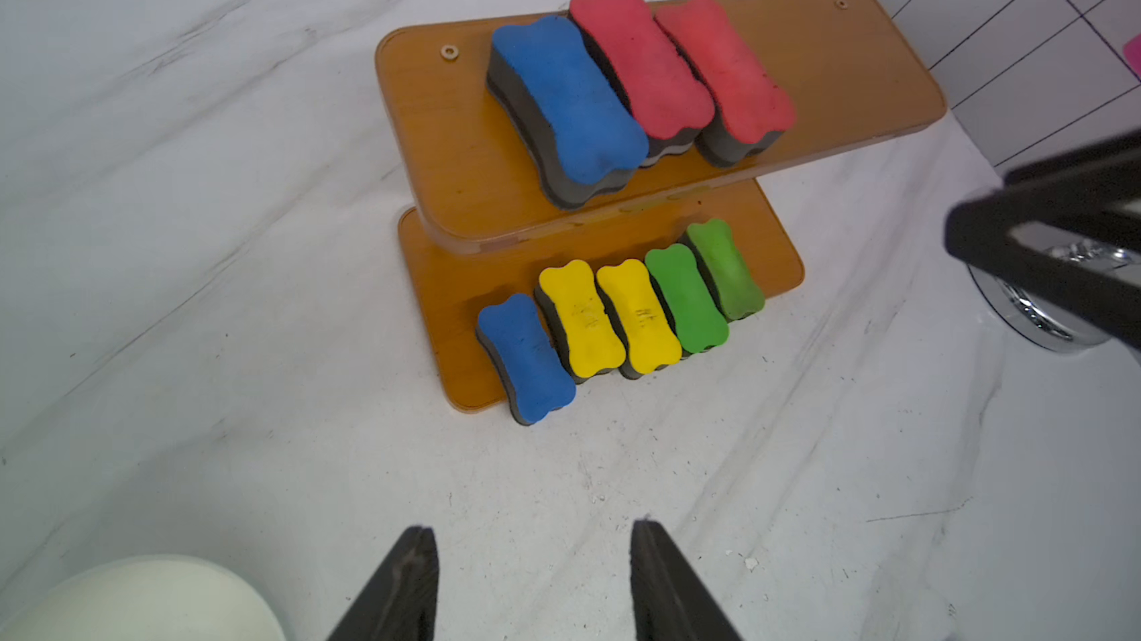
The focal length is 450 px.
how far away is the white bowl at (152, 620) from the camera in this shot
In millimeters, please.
~213mm.
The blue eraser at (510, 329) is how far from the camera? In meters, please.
~0.269m.
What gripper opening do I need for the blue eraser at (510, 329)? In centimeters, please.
~3.5cm.
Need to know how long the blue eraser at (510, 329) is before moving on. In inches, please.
~2.6in.
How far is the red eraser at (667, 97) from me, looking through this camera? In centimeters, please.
~17.6cm.
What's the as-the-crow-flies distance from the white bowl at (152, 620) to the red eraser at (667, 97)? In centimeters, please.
~31.9cm.
